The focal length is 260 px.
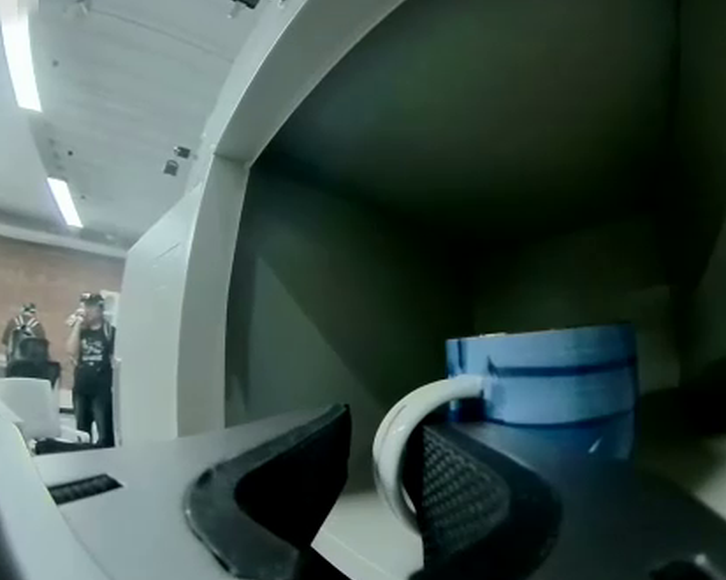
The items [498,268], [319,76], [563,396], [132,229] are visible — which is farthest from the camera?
[132,229]

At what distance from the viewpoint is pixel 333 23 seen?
7.3 cm

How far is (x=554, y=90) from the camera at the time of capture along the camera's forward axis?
0.106 m

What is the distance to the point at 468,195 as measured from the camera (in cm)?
23.6

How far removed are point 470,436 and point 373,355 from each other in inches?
7.21

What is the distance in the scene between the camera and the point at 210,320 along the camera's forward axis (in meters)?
0.137

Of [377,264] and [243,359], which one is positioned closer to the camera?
[243,359]

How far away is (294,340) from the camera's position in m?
0.202

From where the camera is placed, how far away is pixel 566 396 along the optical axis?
2.72 inches

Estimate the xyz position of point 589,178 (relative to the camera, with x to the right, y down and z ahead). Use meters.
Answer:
(0.215, -0.102, 0.188)

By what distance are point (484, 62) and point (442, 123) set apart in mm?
50

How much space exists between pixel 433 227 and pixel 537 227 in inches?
5.49

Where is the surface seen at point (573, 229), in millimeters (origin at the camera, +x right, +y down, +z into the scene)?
(288, -79, 296)

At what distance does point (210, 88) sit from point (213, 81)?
76 millimetres

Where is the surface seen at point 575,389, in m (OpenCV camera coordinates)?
(0.066, 0.033, 0.068)

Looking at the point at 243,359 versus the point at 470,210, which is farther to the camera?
the point at 470,210

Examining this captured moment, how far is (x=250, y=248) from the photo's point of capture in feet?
0.610

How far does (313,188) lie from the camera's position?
0.226 m

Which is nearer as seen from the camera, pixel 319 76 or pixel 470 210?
pixel 319 76

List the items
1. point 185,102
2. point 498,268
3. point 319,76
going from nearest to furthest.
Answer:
point 319,76 < point 498,268 < point 185,102

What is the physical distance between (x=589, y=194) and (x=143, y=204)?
13.048ft

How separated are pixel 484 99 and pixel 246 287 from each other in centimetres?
19.7

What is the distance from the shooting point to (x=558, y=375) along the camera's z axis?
2.81 inches
